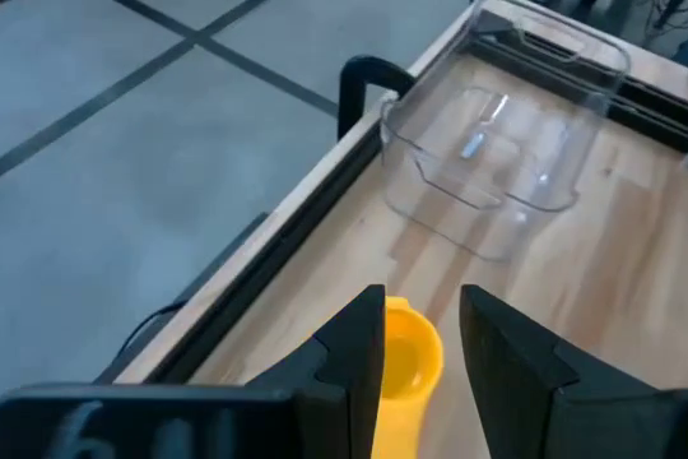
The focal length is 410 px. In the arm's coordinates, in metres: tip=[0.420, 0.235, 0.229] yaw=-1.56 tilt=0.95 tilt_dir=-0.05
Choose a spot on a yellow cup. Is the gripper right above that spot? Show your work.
Yellow cup: pixel (414, 348)
Going straight down, the gripper lands at: (378, 437)
Gap right in the picture ≈ 0.026 m
Gap up in the picture ≈ 0.059 m
Picture right, in the arm's axes = (cos(yaw), sin(yaw)) = (cos(-1.56), sin(-1.56)) = (0.011, -1.000)
Picture up, in the arm's axes = (-sin(yaw), cos(yaw)) = (1.000, 0.011)
Move = gap right · picture right + gap up · picture up = 0.026 · (0.011, -1.000) + 0.059 · (1.000, 0.011) = (0.059, -0.025) m
Target = tip + move = (0.420, 0.235) + (0.059, -0.025) = (0.479, 0.210) m
Distance to move = √(0.059² + (-0.025)²) = 0.064 m
Lined up (within 0.02 m)? 0.064 ≥ 0.02, so no
